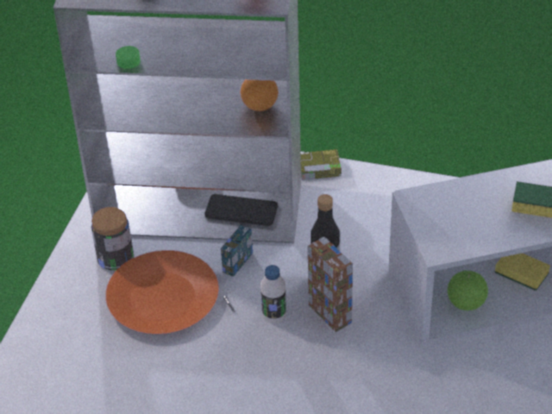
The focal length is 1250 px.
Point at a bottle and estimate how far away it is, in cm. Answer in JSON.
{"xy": [273, 295], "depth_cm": 246.8}
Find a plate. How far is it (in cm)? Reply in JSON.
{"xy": [161, 291], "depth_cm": 259.3}
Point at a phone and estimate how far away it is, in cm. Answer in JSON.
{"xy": [241, 210], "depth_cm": 274.9}
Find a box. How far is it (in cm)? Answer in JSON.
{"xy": [320, 165], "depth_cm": 283.0}
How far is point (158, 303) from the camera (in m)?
2.571
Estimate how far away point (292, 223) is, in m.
2.648
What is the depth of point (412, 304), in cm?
247.7
